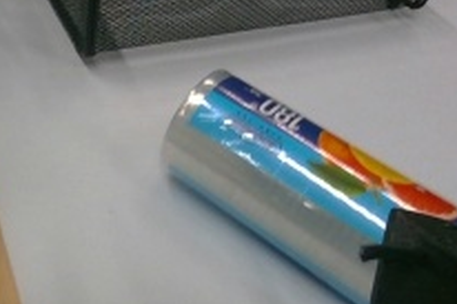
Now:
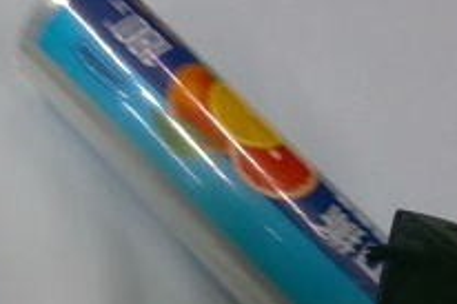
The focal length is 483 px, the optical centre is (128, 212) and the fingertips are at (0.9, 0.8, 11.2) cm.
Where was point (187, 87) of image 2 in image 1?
[331, 145]
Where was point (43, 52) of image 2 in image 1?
[194, 129]
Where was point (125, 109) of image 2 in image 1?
[281, 162]
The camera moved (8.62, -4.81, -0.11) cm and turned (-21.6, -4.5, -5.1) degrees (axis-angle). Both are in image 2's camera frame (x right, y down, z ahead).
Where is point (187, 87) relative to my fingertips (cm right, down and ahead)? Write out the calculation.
Match in image 1: (331, 145)
Lens distortion: small
Corrected for the turn = (331, 145) rotated by (21.6, 4.5, 5.1) degrees = (424, -43)
Disparity in x = 424 - 187 = 237 px
Pixels from centre = 424 - 128 = 296 px
Depth = (focal length · move right - pixels from centre · move ahead) / disparity = (483 · 8.62 - 296 · (-0.11)) / 237 = (4163.46 - (-32.56)) / 237 = 4196.02 / 237 = 17.7 cm
Right of the camera = (x - centre x) · depth / focal length = (187 - 128) · 17.7 / 483 = 2.2 cm
Down from the camera = (y - centre y) · depth / focal length = (87 - 212) · 17.7 / 483 = -4.6 cm
Offset = (right, down, depth) - fingertips = (2.2, -4.6, 17.7) - (0.9, 0.8, 11.2) = (1.3, -5.4, 6.5) cm
Between the fingers? no
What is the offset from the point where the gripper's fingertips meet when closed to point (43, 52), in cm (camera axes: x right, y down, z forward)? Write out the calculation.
Match in image 1: (194, 129)
Lens distortion: small
Corrected for the turn = (194, 129) rotated by (21.6, 4.5, 5.1) degrees = (264, -76)
Disparity in x = 264 - 43 = 221 px
Pixels from centre = 264 - 128 = 136 px
Depth = (focal length · move right - pixels from centre · move ahead) / disparity = (483 · 8.62 - 136 · (-0.11)) / 221 = (4163.46 - (-14.96)) / 221 = 4178.42 / 221 = 18.9 cm
Right of the camera = (x - centre x) · depth / focal length = (43 - 128) · 18.9 / 483 = -3.3 cm
Down from the camera = (y - centre y) · depth / focal length = (52 - 212) · 18.9 / 483 = -6.3 cm
Offset = (right, down, depth) - fingertips = (-3.3, -6.3, 18.9) - (0.9, 0.8, 11.2) = (-4.2, -7.1, 7.7) cm
Between the fingers? no
